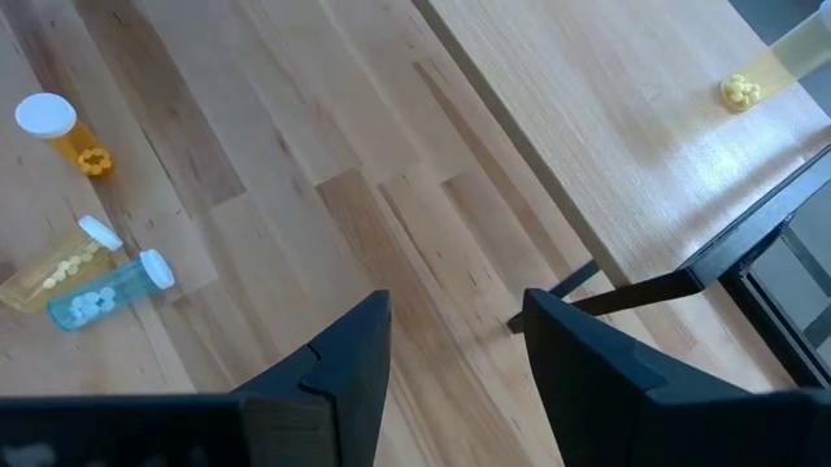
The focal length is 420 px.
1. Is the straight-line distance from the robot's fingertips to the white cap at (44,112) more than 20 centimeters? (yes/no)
Yes.
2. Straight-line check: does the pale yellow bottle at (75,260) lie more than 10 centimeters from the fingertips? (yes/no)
Yes.
